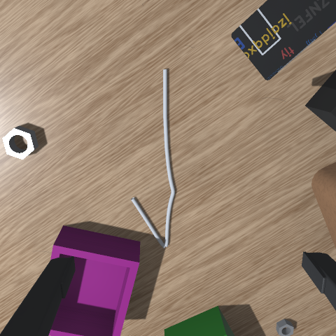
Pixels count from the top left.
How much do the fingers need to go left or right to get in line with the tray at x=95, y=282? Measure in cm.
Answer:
7 centimeters to the left to line up with the tray at x=95, y=282.
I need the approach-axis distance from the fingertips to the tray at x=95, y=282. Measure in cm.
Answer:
About 21 centimeters, forward only.
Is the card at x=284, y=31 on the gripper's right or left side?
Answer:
Right!
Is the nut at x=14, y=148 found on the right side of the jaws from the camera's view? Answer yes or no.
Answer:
no
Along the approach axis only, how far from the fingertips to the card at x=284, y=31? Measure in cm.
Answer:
22 centimeters or so.
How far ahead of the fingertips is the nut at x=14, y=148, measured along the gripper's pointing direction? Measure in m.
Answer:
It's 0.21 meters.
